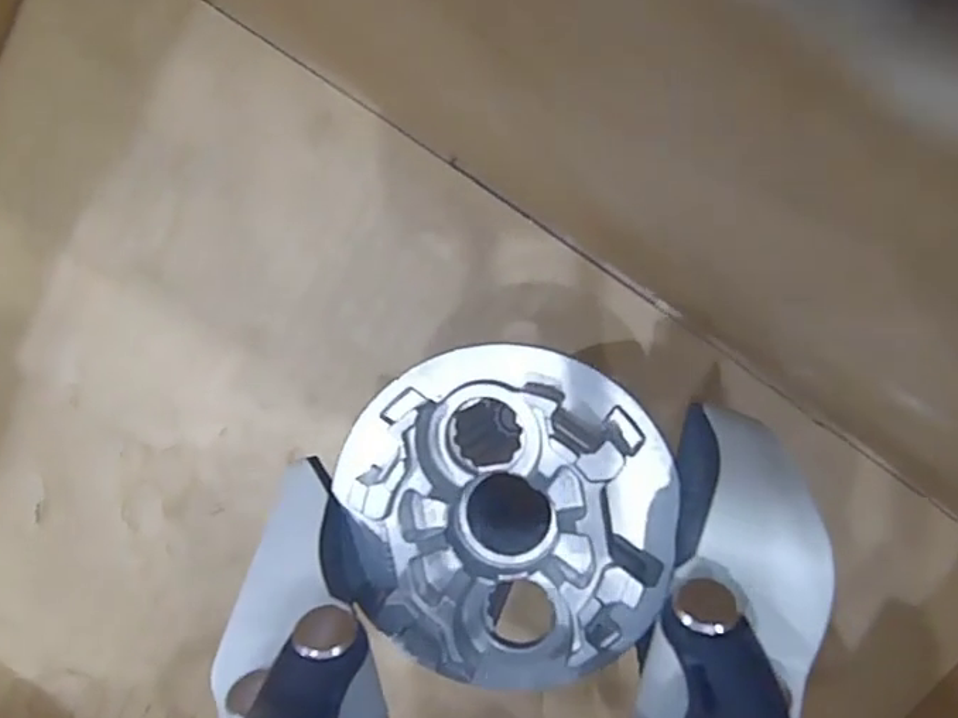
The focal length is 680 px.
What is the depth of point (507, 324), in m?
0.167
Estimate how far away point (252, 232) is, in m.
0.169
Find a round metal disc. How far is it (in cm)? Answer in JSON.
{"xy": [500, 477], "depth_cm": 10.9}
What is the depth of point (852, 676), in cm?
17.5
